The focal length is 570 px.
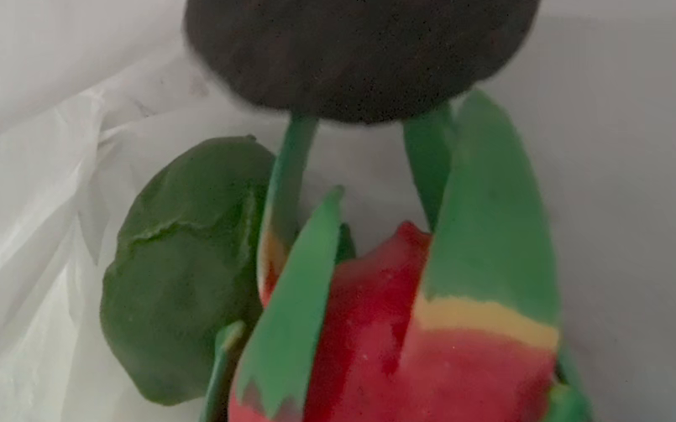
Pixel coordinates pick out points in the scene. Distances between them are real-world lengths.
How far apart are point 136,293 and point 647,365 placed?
15.8 centimetres

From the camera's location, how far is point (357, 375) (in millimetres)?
130

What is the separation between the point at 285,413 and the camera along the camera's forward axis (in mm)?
125

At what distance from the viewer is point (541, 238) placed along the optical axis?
0.470 feet

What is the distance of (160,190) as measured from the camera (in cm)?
18.2

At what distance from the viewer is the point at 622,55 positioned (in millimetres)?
201

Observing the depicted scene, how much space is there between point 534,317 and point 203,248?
92 millimetres

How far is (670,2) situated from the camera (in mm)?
199

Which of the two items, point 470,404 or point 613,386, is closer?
point 470,404

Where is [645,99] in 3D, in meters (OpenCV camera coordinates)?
(0.099, -0.036, 0.198)

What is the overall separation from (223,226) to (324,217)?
39mm

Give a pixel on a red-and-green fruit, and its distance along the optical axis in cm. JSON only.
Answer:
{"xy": [379, 408], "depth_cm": 12.6}

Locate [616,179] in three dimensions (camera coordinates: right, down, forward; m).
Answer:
(0.088, -0.011, 0.197)

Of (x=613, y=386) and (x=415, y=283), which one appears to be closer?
(x=415, y=283)

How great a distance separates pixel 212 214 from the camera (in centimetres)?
17.1

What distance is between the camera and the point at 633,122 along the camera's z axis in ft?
0.649

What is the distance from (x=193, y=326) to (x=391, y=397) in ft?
0.231
